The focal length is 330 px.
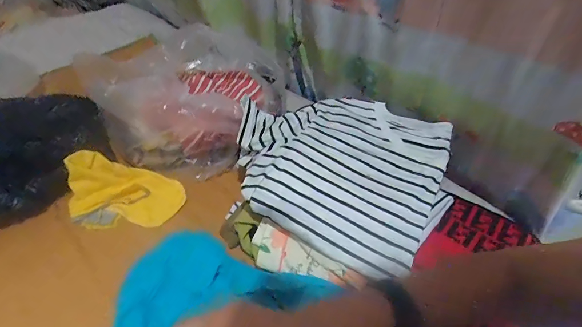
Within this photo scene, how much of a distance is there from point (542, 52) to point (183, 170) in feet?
1.89

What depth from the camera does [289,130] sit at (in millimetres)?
545

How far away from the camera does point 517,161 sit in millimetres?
549

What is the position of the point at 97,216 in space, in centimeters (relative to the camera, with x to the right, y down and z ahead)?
(-31.7, 8.8, 54.5)

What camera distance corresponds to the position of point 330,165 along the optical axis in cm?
50.3

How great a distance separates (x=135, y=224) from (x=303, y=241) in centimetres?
29.1

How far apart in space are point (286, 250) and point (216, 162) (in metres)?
0.23

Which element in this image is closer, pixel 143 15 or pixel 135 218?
pixel 135 218

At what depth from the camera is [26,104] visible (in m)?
0.59

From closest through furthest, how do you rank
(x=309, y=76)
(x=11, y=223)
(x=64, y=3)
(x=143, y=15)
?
(x=11, y=223)
(x=309, y=76)
(x=143, y=15)
(x=64, y=3)

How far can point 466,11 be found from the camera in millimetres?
504

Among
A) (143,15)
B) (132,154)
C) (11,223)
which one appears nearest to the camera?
(11,223)

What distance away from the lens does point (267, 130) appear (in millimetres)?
542

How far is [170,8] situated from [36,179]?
71.1cm

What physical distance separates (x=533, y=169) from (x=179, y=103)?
0.59 m

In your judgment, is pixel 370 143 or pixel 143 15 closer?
pixel 370 143

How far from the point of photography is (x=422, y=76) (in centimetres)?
61.5

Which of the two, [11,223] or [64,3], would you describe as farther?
[64,3]

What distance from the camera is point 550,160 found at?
0.50 meters

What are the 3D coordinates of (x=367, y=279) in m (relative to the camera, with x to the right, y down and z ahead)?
(0.098, 0.149, 0.427)

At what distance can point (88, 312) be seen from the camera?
45.3 cm

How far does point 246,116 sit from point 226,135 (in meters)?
0.07

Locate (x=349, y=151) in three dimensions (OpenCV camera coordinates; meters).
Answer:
(0.091, -0.018, 0.522)
